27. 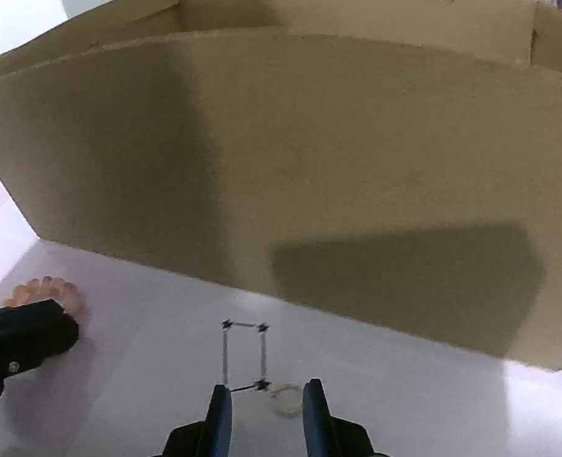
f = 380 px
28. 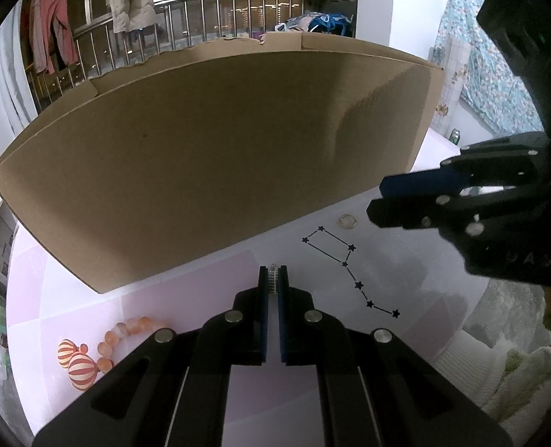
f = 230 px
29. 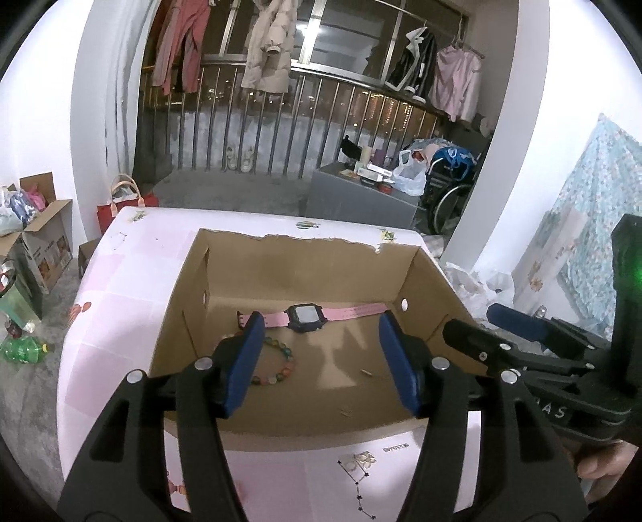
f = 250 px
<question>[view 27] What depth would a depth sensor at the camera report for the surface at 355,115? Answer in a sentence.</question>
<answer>Along the camera's viewing axis, the surface at 355,115 is 7.9 cm out.</answer>
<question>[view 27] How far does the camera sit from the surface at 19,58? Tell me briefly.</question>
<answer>The surface at 19,58 is at a depth of 15.7 cm.</answer>
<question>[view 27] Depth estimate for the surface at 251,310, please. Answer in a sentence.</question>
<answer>The range from the camera to the surface at 251,310 is 14.7 cm.</answer>
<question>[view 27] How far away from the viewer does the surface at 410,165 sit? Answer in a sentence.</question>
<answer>By my estimate, the surface at 410,165 is 8.3 cm from the camera.</answer>
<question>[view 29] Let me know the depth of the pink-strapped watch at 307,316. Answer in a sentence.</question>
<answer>From where the picture was taken, the pink-strapped watch at 307,316 is about 30.8 cm away.</answer>
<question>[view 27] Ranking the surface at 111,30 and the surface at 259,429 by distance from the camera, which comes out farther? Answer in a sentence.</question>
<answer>Ranking the surface at 111,30 and the surface at 259,429 by depth, the farther comes out as the surface at 111,30.</answer>
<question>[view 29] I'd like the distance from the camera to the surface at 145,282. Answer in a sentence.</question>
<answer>The distance from the camera to the surface at 145,282 comes out to 30.1 cm.</answer>
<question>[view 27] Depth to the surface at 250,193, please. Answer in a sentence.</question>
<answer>The estimated depth of the surface at 250,193 from the camera is 10.9 cm.</answer>
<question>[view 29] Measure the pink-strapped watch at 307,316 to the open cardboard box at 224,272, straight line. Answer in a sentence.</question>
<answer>The 3D distance between the pink-strapped watch at 307,316 and the open cardboard box at 224,272 comes to 11.9 cm.</answer>
